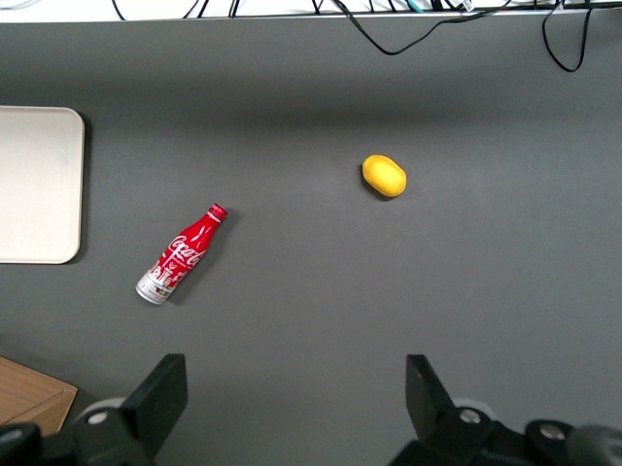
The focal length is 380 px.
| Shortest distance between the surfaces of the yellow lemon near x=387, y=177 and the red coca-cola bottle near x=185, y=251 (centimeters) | 23.2 |
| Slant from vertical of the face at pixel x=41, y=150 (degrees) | 90 |
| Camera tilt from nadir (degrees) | 2 |
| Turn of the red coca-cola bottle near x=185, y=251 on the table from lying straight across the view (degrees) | 49 |
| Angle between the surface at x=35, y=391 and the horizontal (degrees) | 90 |
